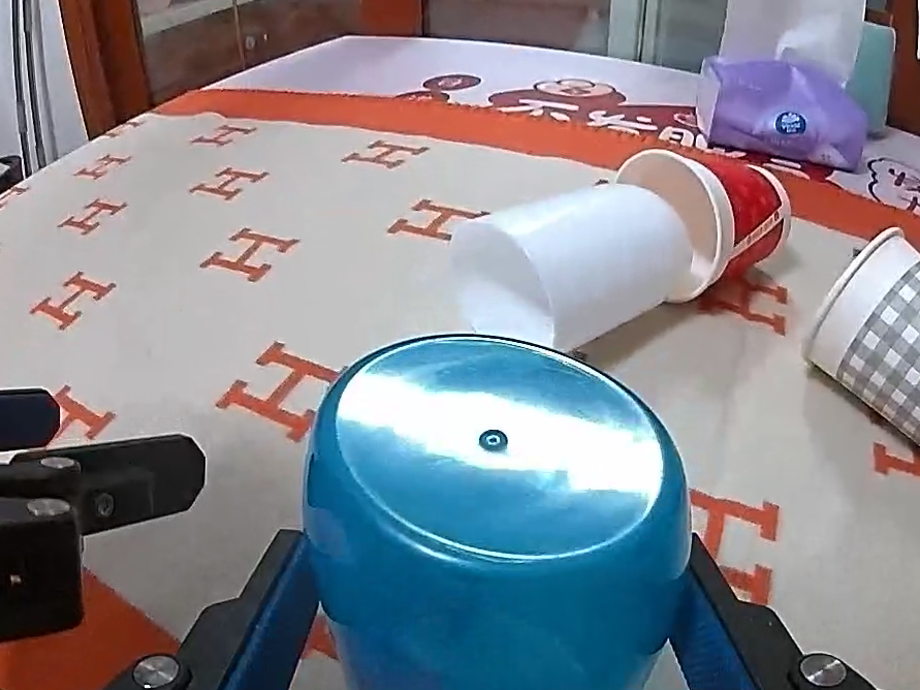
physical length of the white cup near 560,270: 4.2 inches
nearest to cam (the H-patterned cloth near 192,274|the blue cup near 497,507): the blue cup
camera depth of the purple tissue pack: 17.3 inches
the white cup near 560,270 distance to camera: 9.2 inches
